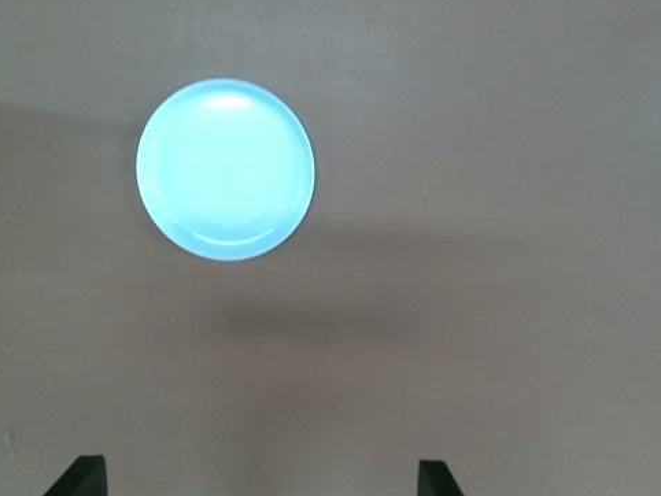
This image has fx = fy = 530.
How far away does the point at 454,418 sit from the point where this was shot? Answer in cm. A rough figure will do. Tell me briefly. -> Measured from the camera, the point at 454,418 is 65 centimetres away.
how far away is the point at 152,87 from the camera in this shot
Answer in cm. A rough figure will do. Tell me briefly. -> The depth of the point at 152,87 is 55 centimetres.
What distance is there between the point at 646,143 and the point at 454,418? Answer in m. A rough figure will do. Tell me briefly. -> The distance separating the point at 646,143 and the point at 454,418 is roughly 0.38 metres.
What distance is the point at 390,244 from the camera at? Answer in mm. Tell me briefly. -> From the lens, the point at 390,244 is about 599 millimetres away.
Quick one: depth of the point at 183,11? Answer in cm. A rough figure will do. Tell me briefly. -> From the viewpoint of this photo, the point at 183,11 is 53 centimetres away.
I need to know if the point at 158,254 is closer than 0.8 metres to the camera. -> Yes.
